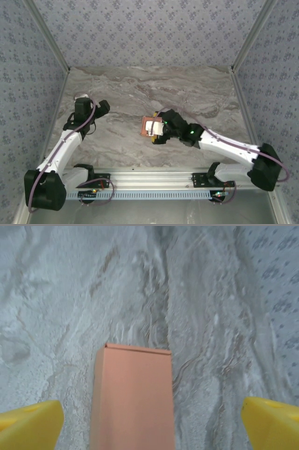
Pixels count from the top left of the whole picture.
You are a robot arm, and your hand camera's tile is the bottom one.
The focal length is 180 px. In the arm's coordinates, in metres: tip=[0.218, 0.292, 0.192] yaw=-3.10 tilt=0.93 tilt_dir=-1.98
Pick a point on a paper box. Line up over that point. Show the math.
Paper box: at (133, 399)
Where the gripper would land: (83, 408)
Gap right in the picture: about 0.045 m
Gap up in the picture: about 0.009 m
Picture right, in the arm's axes = (cos(yaw), sin(yaw)) = (cos(-3.10), sin(-3.10)) = (-0.999, -0.042)
Picture up, in the arm's axes = (-sin(yaw), cos(yaw)) = (0.042, -0.999)
Move = gap right * picture right + gap up * picture up = 0.045 * (-0.999, -0.042) + 0.009 * (0.042, -0.999) = (-0.045, -0.011) m
New position = tip + move = (0.218, 0.292) + (-0.045, -0.011) = (0.173, 0.281) m
Distance to move = sqrt((-0.045)^2 + (-0.011)^2) = 0.046 m
Lined up already (within 0.02 m)? 0.046 >= 0.02, so no
